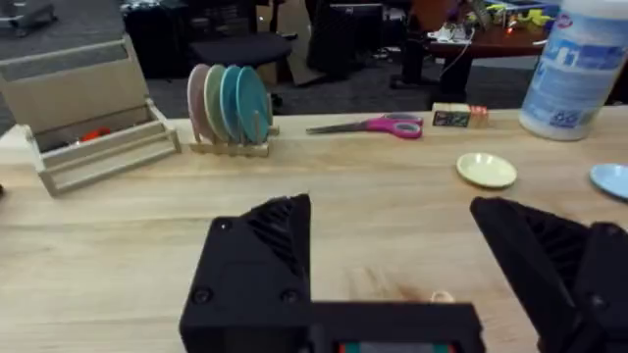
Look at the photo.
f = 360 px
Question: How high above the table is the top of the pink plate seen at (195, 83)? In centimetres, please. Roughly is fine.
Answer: Its top is 12 cm up.

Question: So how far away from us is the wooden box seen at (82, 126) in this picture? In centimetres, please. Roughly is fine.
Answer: Somewhere near 57 cm.

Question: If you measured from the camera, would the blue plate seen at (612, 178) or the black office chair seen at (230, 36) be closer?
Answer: It looks like the blue plate is nearer.

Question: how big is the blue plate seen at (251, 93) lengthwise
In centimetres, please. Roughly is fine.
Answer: Roughly 11 cm at its longest.

